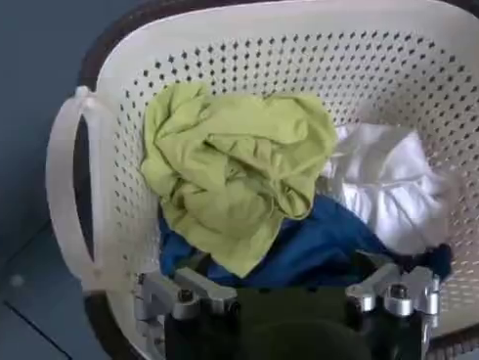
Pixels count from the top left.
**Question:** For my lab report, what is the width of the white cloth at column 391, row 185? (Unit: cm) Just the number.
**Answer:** 9.8

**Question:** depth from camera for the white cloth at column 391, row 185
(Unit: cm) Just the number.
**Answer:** 34.1

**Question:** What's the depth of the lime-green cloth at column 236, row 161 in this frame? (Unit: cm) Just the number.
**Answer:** 32.2

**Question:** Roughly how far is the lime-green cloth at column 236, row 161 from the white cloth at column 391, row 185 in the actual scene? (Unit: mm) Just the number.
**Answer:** 165

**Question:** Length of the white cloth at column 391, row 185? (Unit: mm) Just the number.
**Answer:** 157

